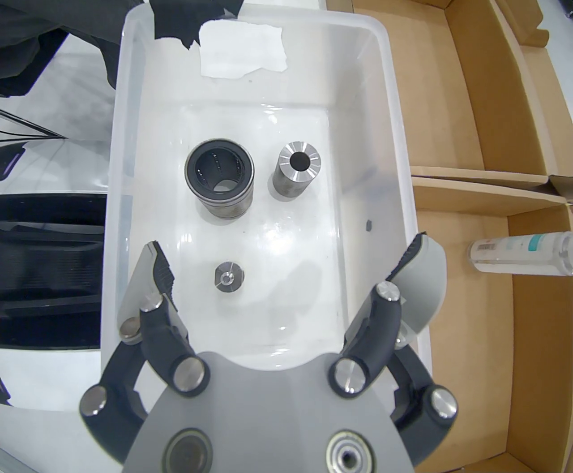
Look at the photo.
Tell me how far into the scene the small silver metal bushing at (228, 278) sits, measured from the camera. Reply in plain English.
It's 17.2 cm away.
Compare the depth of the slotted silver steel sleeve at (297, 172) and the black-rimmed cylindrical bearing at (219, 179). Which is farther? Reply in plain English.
My answer is the black-rimmed cylindrical bearing.
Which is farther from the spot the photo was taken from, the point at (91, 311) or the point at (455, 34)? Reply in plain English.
I'd go with the point at (91, 311).
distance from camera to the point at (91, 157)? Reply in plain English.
About 44.5 cm from the camera.
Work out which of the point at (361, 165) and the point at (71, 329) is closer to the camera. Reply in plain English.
The point at (361, 165) is in front.
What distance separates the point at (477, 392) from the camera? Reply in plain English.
Approximately 22.6 cm.
